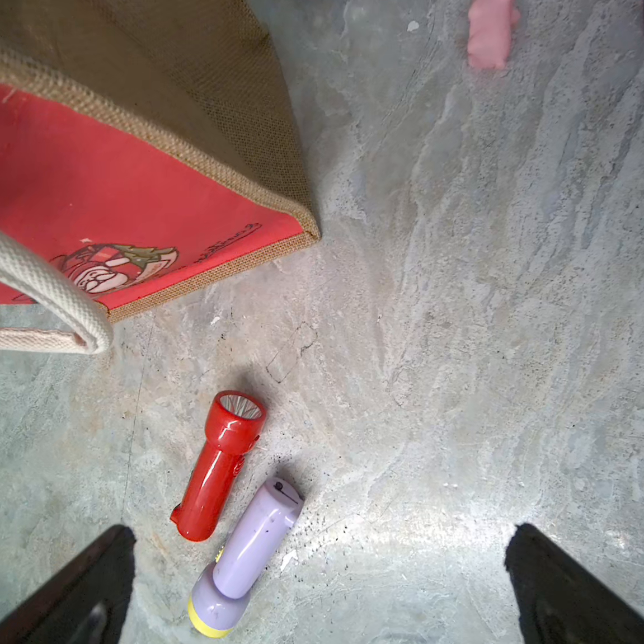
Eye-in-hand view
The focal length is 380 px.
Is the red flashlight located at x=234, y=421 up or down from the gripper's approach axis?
Shift down.
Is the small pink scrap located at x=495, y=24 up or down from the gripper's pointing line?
Move up.
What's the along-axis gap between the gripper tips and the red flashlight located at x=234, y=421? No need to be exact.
About 17 cm.
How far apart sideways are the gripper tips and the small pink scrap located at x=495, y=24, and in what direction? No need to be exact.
About 12 cm to the right, I think.
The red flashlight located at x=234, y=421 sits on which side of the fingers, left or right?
Left for the red flashlight located at x=234, y=421.
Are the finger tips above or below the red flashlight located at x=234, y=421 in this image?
The finger tips appear below the red flashlight located at x=234, y=421 in the image.
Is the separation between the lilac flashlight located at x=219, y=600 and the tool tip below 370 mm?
Yes.
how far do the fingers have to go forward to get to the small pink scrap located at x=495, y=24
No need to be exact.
Approx. 24 cm.
